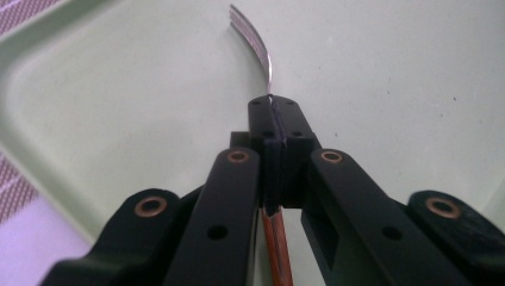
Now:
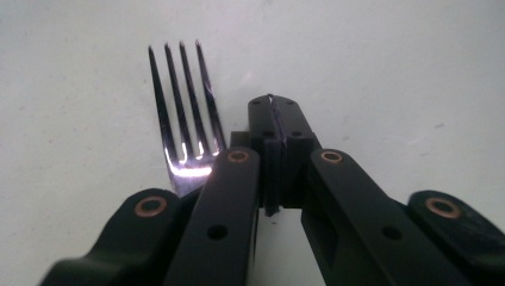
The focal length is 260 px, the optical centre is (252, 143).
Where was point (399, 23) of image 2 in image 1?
[435, 23]
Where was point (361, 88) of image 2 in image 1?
[402, 61]
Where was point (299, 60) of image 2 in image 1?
[364, 34]
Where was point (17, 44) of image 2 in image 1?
out of view
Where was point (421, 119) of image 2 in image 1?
[441, 90]
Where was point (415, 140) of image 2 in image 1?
[435, 102]
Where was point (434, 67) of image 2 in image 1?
[455, 57]
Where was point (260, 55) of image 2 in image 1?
[339, 26]
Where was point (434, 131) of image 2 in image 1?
[449, 100]
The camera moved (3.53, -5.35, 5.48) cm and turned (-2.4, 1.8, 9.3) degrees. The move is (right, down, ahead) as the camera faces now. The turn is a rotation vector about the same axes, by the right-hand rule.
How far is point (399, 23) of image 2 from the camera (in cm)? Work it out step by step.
Same point in image 1: (435, 23)
Lens distortion: small
With the camera's turn undone = (435, 23) rotated by (2.4, -1.8, -9.3) degrees = (405, -16)
Shift in y = -16 − 23 = -39 px
Pixels from centre = -16 − 143 = -159 px
Depth = (focal length × move down − pixels from centre × move ahead) ÷ shift = (260 × (-5.35) − (-159) × 5.48) ÷ (-39) = (-1391 − (-871.32)) ÷ (-39) = -519.68 ÷ (-39) = 13.3 cm
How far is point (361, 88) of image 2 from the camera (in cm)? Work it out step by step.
Same point in image 1: (402, 61)
Lens distortion: small
With the camera's turn undone = (402, 61) rotated by (2.4, -1.8, -9.3) degrees = (378, 28)
Shift in y = 28 − 88 = -60 px
Pixels from centre = 28 − 143 = -115 px
Depth = (focal length × move down − pixels from centre × move ahead) ÷ shift = (260 × (-5.35) − (-115) × 5.48) ÷ (-60) = (-1391 − (-630.2)) ÷ (-60) = -760.8 ÷ (-60) = 12.7 cm
